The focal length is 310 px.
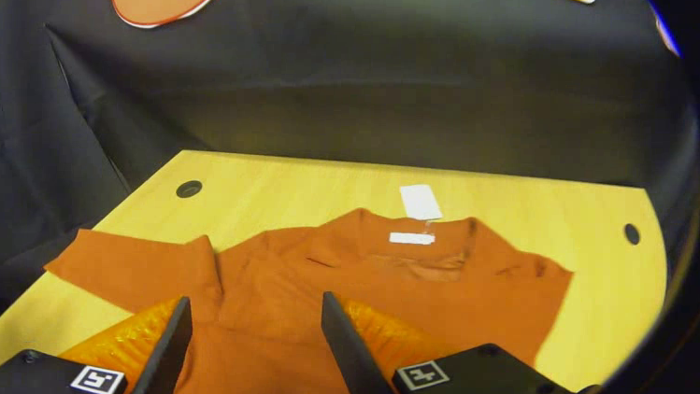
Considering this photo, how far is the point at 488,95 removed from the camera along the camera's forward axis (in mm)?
408

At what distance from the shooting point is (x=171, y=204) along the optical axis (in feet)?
1.642

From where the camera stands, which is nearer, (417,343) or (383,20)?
(417,343)

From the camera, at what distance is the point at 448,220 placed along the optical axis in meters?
0.457

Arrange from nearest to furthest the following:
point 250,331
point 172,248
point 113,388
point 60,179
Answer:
point 113,388 < point 250,331 < point 172,248 < point 60,179

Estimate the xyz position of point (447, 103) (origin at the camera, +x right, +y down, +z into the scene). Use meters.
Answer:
(0.161, -0.157, 0.435)

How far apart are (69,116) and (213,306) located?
2.208 ft

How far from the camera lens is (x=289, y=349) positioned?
0.277 meters

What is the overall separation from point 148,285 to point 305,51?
457 millimetres

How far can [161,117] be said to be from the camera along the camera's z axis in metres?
0.563

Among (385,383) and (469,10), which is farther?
(469,10)

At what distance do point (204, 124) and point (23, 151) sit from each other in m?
0.525

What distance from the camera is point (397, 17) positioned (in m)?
0.344

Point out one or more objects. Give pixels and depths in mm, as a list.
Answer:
- garment (307,283): 344 mm
- table (297,185): 541 mm

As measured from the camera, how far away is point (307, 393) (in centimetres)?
24.2

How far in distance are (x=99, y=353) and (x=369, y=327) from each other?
0.109 metres

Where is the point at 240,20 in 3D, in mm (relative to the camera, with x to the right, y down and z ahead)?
(-145, -310, 365)

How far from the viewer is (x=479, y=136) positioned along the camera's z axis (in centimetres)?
47.0
